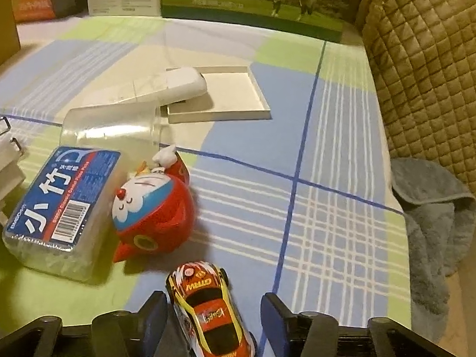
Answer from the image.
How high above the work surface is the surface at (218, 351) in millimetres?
21 millimeters
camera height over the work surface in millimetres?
168 millimeters
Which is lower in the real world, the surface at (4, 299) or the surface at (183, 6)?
The surface at (4, 299)
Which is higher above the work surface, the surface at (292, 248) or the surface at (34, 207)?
The surface at (34, 207)
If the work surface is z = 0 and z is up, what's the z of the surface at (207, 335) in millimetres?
22 millimeters
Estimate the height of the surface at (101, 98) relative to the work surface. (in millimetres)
18 millimeters
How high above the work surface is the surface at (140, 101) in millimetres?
17 millimeters
